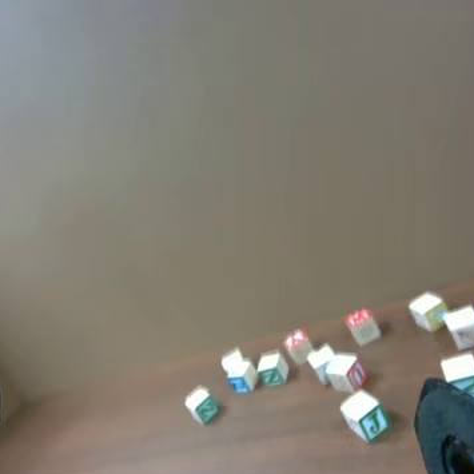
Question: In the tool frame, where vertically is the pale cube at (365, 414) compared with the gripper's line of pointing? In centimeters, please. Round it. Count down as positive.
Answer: 26

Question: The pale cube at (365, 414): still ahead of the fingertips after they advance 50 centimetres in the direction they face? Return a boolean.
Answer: False

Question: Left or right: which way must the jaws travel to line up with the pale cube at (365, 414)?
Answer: right

